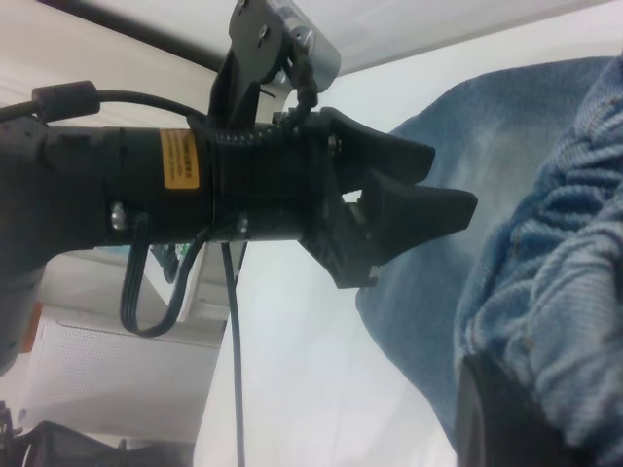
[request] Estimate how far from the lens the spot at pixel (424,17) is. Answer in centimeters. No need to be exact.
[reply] 60 centimeters.
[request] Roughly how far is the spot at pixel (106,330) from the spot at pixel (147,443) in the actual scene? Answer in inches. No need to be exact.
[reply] 23 inches.
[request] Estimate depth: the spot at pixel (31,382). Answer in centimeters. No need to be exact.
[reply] 280 centimeters.
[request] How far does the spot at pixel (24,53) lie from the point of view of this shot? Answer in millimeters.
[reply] 841 millimeters.
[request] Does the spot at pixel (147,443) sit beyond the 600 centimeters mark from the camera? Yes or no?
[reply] No.
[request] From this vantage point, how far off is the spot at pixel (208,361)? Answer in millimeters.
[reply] 2997 millimeters.
